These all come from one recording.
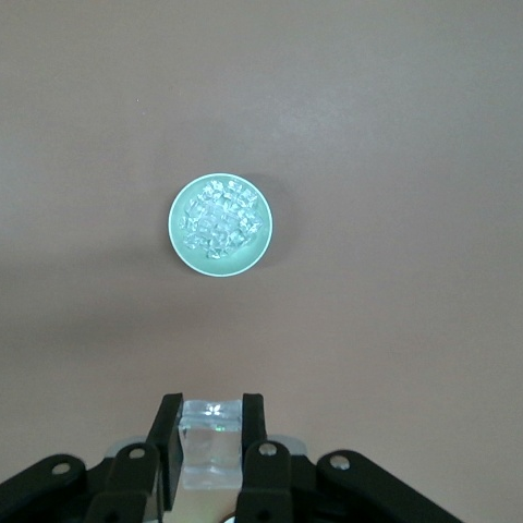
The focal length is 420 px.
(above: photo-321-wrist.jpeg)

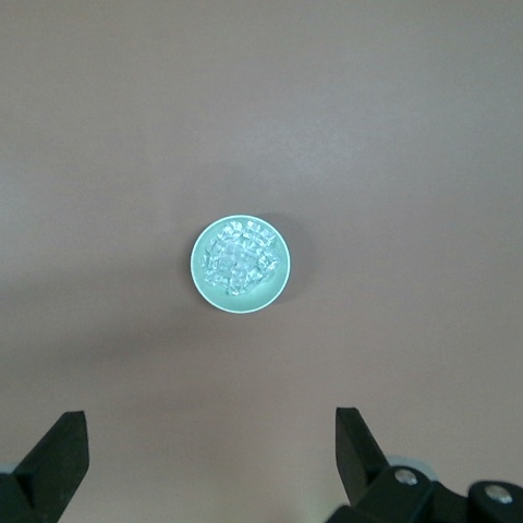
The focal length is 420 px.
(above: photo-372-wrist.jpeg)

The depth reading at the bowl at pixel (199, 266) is 59cm.
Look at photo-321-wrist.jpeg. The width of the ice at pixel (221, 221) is 11cm.
